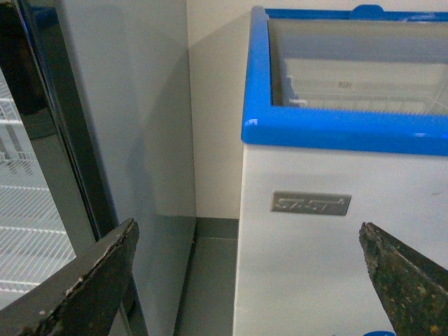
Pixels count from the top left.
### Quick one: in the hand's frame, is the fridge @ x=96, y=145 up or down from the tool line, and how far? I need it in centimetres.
Down by 5.1 cm

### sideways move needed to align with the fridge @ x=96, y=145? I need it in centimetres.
Left by 14.0 cm

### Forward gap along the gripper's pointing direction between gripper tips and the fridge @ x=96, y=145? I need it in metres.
0.187 m

